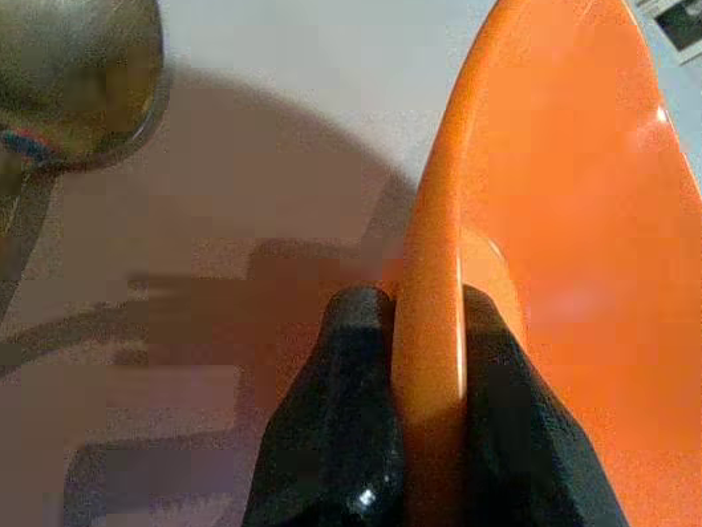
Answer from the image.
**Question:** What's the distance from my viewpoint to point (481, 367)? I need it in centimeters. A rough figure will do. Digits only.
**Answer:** 7

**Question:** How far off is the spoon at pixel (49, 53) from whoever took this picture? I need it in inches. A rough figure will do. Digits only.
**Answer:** 5

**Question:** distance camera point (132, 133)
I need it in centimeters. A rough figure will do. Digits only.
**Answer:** 12

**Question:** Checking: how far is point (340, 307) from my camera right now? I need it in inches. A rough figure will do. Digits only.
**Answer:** 3

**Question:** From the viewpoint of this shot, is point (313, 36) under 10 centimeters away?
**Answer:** no

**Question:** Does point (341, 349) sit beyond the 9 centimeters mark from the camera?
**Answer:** no

